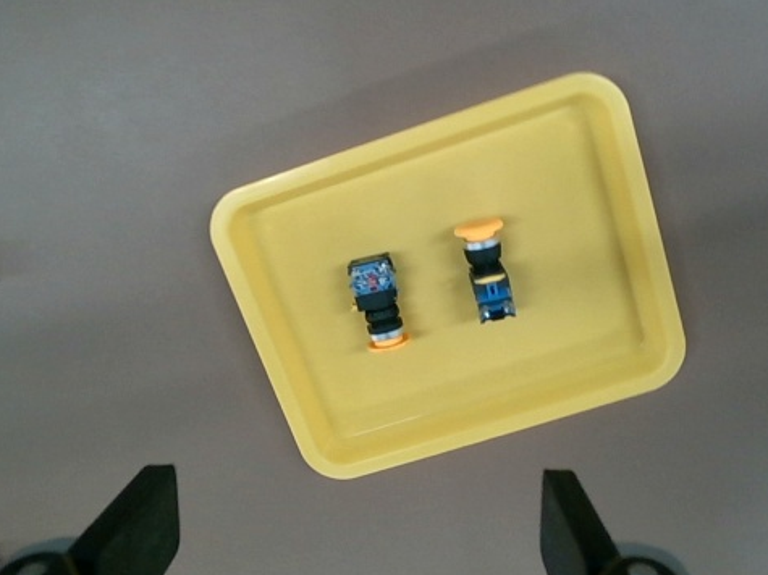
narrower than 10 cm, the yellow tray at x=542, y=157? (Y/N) N.
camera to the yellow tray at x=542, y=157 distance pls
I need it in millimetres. 498
